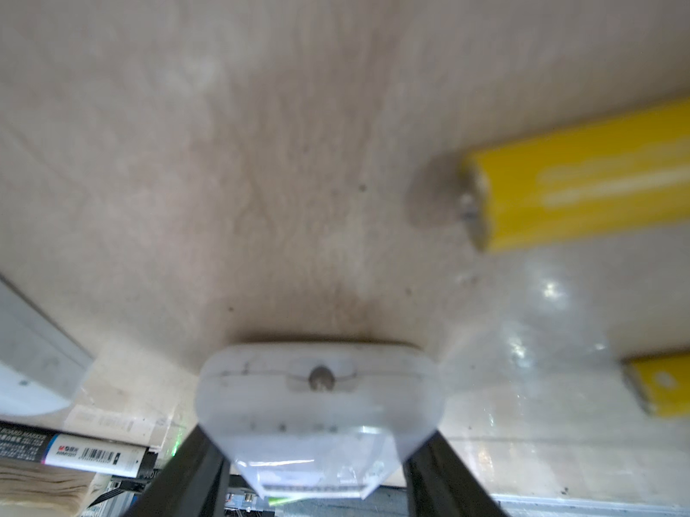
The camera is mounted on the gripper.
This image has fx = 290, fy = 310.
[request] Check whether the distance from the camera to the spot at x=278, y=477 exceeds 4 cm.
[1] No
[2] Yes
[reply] [2] Yes
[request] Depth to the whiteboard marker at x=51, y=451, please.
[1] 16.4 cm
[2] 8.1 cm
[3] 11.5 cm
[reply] [1] 16.4 cm
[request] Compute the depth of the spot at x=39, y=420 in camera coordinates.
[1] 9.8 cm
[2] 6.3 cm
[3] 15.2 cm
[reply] [3] 15.2 cm
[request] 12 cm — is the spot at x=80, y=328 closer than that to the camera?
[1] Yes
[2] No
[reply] [1] Yes
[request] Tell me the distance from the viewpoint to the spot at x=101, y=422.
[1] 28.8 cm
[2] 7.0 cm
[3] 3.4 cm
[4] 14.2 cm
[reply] [4] 14.2 cm
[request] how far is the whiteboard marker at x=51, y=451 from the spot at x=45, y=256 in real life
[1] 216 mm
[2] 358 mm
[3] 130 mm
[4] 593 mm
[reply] [1] 216 mm
